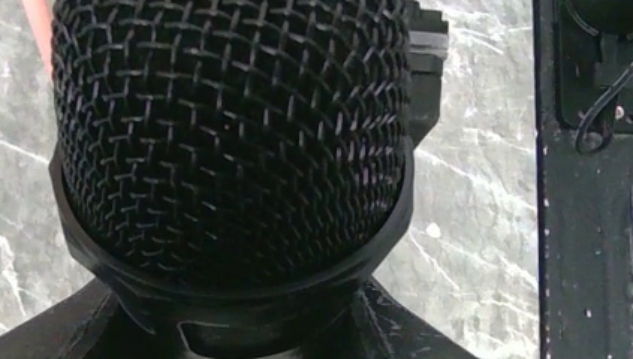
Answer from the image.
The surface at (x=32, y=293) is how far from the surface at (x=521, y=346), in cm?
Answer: ~32.0 cm.
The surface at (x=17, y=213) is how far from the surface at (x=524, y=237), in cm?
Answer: ~34.2 cm.
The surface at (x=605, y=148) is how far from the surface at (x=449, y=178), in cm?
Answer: ~11.6 cm.
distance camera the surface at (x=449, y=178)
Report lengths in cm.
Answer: ~45.5 cm.
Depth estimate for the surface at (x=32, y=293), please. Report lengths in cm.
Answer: ~40.2 cm.
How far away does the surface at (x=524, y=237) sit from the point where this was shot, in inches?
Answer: ~17.8 in.
